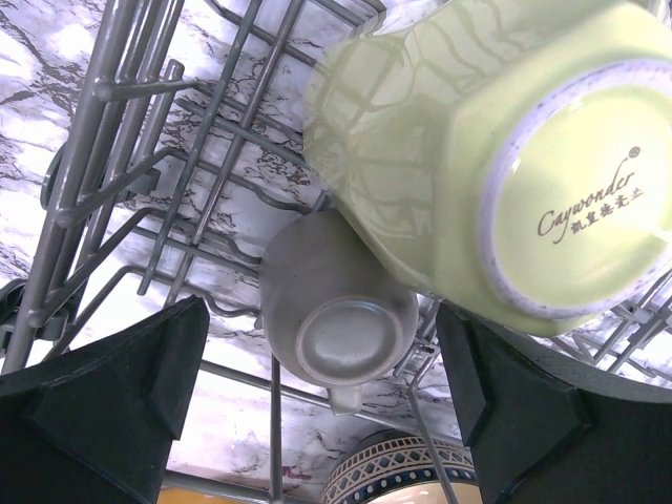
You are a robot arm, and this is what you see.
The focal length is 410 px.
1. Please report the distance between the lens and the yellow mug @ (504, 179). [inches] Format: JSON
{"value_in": 3}
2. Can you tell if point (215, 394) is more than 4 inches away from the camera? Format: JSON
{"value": true}
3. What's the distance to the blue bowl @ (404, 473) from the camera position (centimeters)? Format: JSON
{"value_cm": 20}
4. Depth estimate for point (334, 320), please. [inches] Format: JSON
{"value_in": 6}
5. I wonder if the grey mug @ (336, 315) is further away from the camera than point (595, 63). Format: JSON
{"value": true}
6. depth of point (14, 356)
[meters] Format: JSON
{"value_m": 0.10}
